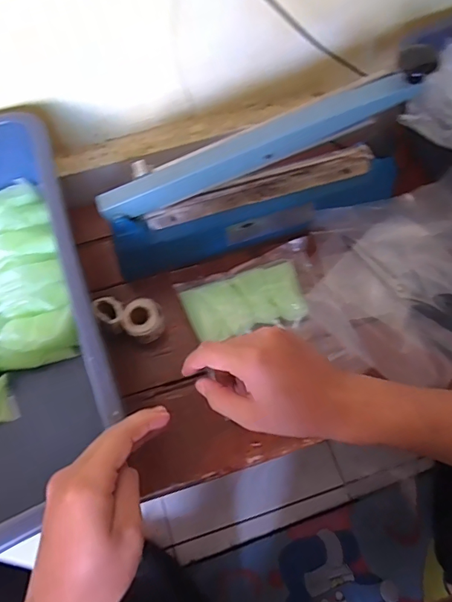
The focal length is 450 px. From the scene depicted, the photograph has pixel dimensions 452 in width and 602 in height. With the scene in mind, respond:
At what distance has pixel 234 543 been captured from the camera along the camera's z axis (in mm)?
708

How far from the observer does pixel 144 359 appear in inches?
22.18

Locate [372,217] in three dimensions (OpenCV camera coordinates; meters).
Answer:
(0.199, -0.113, 0.604)

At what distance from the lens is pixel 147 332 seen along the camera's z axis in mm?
547

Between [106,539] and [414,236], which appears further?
[414,236]

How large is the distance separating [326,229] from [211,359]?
0.355 metres

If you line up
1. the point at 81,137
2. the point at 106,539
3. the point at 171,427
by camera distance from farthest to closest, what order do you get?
the point at 81,137, the point at 171,427, the point at 106,539

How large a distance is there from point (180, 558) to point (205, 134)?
2.160ft

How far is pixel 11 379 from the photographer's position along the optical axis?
0.536 meters

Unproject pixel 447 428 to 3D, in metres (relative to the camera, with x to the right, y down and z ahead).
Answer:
(0.155, 0.089, 0.311)

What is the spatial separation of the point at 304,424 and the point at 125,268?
34.8 cm

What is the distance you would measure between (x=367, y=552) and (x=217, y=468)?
358mm

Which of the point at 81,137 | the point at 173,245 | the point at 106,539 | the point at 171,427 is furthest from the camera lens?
the point at 81,137

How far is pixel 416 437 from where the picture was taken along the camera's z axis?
0.314 meters

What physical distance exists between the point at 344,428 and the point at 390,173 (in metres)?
0.405

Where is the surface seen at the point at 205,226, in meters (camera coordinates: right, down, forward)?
(-0.026, -0.096, 0.575)

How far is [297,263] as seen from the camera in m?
0.587

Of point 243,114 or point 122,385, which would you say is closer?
point 122,385

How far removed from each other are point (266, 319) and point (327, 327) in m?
0.078

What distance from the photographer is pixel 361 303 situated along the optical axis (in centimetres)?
57.6

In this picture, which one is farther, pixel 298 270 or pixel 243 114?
pixel 243 114

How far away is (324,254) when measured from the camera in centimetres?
61.9

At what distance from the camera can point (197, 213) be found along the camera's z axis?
0.562 metres
